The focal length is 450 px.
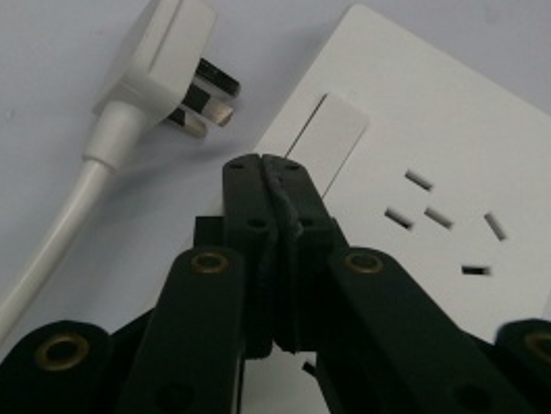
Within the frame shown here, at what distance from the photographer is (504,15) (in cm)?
17.8

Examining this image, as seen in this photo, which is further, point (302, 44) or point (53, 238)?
point (302, 44)

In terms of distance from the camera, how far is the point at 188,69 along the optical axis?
0.11 meters

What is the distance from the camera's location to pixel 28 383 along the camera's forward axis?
50 millimetres

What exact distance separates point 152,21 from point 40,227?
0.07 meters

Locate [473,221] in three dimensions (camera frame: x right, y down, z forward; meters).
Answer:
(0.051, 0.004, 0.125)

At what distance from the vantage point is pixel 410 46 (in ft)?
0.45

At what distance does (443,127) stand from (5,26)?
141mm

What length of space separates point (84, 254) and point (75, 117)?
0.04 meters

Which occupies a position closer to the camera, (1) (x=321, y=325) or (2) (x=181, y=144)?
(1) (x=321, y=325)

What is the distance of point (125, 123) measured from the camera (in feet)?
0.36

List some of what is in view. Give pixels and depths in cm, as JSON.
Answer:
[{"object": "white power strip", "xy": [452, 140], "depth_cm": 13.0}, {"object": "rocker switch", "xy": [331, 134], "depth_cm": 12.2}, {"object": "white three-pin plug", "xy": [171, 53], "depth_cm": 11.1}]

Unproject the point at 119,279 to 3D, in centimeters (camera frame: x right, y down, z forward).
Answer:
(-4.5, 2.1, 12.5)

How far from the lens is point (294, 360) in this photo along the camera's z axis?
0.10 m

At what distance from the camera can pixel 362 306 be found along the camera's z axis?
65 millimetres

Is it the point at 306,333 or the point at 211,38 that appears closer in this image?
the point at 306,333

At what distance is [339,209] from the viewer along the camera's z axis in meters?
0.12
